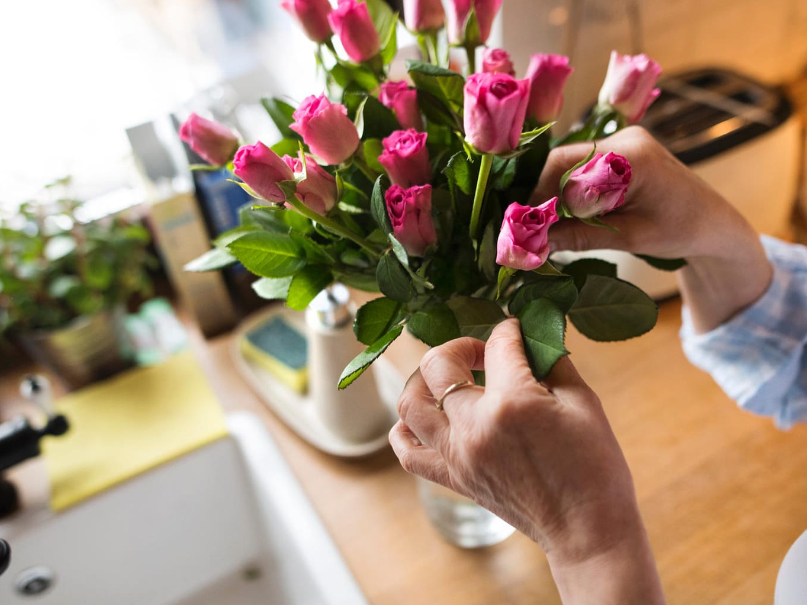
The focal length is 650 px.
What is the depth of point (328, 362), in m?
0.734
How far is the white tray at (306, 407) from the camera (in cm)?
83.0
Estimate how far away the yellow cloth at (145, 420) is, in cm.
84.6
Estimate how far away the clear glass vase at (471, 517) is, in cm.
67.9
